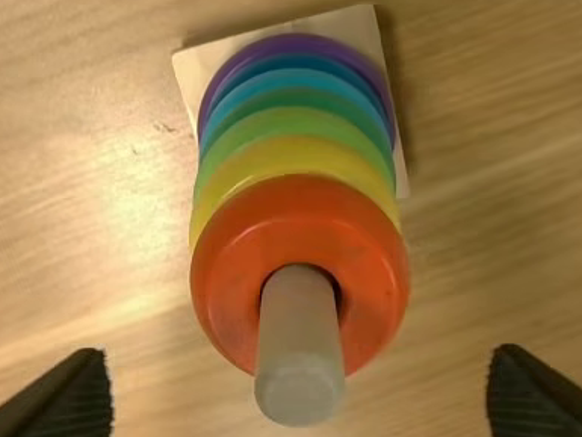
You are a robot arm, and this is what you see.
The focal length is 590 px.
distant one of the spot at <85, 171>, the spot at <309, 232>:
The spot at <85, 171>.
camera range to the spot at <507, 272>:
0.293 m.
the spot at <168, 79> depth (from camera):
0.256 m.
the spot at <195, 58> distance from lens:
0.234 m.
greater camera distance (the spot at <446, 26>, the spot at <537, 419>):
The spot at <446, 26>.
